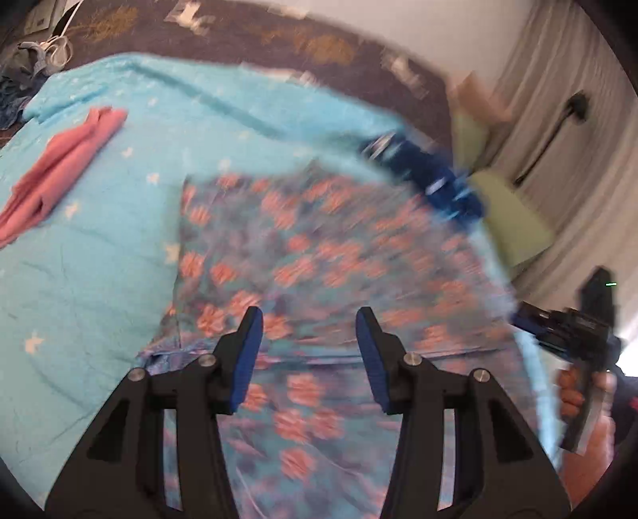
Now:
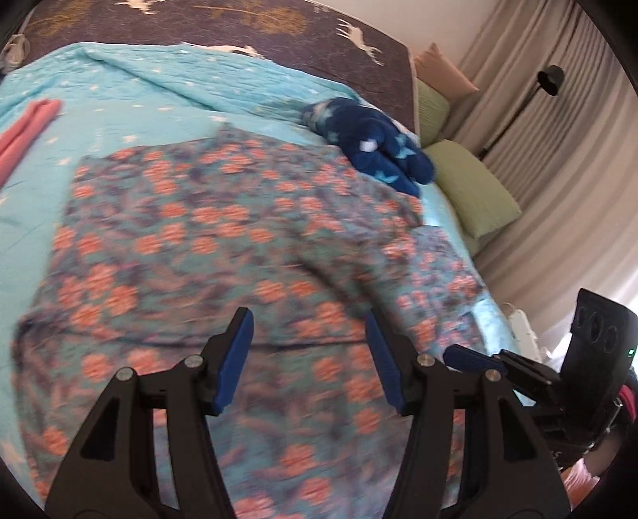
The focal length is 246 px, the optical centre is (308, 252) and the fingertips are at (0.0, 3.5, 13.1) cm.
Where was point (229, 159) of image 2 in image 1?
[327, 197]
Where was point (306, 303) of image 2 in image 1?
[416, 328]
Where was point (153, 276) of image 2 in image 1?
[298, 306]
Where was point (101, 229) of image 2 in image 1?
[232, 258]
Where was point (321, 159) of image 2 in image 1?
[397, 200]
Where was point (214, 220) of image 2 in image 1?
[334, 256]
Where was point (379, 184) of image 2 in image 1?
[443, 223]
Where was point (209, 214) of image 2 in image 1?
[329, 250]
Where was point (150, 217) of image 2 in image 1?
[278, 250]
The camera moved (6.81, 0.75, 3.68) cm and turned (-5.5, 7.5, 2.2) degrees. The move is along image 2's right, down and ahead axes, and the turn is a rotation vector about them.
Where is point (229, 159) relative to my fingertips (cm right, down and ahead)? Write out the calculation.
Same point in image 1: (327, 197)
Lens distortion: too large to triangulate
Estimated depth ≈ 24.1 cm
Right of the camera ≈ -8.5 cm
Down from the camera ≈ -9.9 cm
From the fingertips = (right, down, depth) - fingertips = (-8.5, -9.9, 24.1) - (0.0, 3.5, 13.1) = (-8.5, -13.4, 11.0) cm
Is that point where the fingertips would close? no
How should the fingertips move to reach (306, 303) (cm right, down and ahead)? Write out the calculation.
Same point in image 1: (416, 328)
Lens distortion: too large to triangulate
Estimated depth ≈ 16.5 cm
Right of the camera = (x - centre x) · depth / focal length = (306 - 308) · 16.5 / 246 = -0.1 cm
Down from the camera = (y - centre y) · depth / focal length = (303 - 252) · 16.5 / 246 = 3.4 cm
From the fingertips = (right, down, depth) - fingertips = (-0.1, 3.4, 16.5) - (0.0, 3.5, 13.1) = (-0.1, -0.1, 3.4) cm
Is that point where the fingertips would close? no
